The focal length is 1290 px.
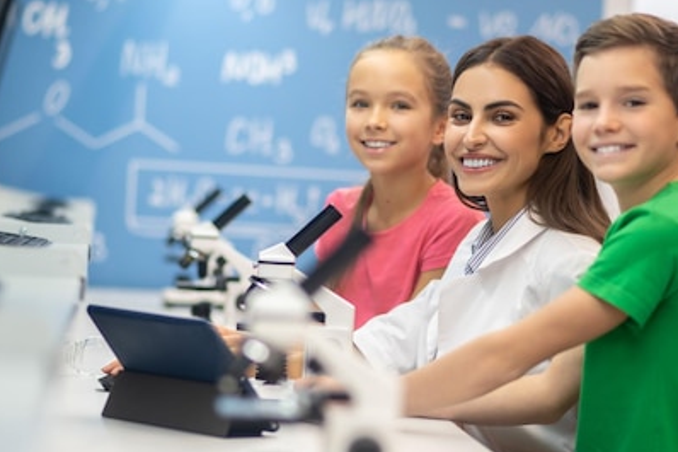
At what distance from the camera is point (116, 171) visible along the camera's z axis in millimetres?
4203

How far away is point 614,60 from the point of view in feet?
6.09

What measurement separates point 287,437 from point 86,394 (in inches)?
15.6

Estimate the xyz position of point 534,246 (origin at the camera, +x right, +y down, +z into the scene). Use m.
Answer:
(0.31, 0.03, 2.08)

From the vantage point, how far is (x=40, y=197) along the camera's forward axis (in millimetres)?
4129

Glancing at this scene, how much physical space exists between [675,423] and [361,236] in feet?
2.32

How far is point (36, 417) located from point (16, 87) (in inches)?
127

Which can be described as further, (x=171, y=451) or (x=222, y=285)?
(x=222, y=285)

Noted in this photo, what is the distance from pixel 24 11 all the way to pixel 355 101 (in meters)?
1.78

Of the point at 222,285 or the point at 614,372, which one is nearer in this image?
the point at 614,372

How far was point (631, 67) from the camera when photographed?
6.05 ft

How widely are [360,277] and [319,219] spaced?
27.9 inches

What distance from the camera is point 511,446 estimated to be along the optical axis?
6.94 ft

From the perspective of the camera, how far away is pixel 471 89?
7.28 feet

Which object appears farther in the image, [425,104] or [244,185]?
[244,185]

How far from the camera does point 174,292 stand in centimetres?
308

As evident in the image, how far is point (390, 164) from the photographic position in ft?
9.00

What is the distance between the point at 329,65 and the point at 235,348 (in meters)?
2.50

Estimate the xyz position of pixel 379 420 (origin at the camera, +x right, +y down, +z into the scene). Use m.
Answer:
(0.03, 0.16, 1.05)

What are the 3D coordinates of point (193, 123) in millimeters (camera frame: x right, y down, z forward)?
(-477, -335, 4234)

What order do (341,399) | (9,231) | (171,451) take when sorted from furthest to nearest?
(9,231)
(171,451)
(341,399)

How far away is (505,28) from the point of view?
4318mm

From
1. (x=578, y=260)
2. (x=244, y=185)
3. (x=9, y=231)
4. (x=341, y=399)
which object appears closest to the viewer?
(x=341, y=399)
